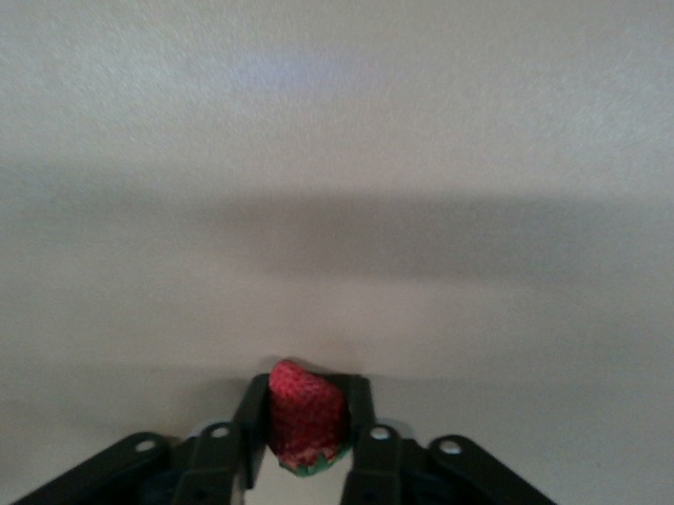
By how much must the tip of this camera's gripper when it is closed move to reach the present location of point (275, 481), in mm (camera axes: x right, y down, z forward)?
(-15, 33, 1)

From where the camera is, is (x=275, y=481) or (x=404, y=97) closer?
(x=404, y=97)

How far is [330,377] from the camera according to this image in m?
0.15

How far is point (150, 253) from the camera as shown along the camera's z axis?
0.461 feet

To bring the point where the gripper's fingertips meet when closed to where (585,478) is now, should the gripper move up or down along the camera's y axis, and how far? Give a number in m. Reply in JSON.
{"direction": "down", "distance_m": 0.033}

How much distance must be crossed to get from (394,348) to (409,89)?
90mm

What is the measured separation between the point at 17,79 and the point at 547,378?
0.21m

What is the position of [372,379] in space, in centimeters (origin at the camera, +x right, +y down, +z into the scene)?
(1.2, 4.7, 15.4)

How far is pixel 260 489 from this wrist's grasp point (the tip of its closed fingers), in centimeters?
4.3

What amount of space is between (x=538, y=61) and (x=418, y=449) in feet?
0.41

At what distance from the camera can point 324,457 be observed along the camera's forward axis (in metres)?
0.14

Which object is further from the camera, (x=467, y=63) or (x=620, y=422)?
(x=620, y=422)

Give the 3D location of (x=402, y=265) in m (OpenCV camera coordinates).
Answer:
(0.022, 0.004, 0.143)

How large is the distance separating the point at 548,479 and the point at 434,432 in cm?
5.3

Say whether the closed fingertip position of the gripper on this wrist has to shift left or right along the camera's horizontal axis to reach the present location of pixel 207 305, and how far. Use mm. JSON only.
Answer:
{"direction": "left", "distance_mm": 36}

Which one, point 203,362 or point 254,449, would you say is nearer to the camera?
point 254,449

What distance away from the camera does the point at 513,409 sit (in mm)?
158

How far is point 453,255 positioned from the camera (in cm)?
14.2

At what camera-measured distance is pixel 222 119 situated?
12.9 centimetres

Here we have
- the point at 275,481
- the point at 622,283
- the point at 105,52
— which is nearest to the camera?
the point at 105,52

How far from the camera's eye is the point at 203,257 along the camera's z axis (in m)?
0.14

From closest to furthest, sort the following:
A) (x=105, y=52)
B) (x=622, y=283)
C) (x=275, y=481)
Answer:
(x=105, y=52), (x=622, y=283), (x=275, y=481)

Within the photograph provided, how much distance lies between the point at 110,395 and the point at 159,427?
0.02 m

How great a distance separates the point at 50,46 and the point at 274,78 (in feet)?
0.22

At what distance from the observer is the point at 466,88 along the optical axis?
128 millimetres

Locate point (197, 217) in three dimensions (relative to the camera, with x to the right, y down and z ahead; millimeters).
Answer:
(-48, -13, 138)

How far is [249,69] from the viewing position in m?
0.12
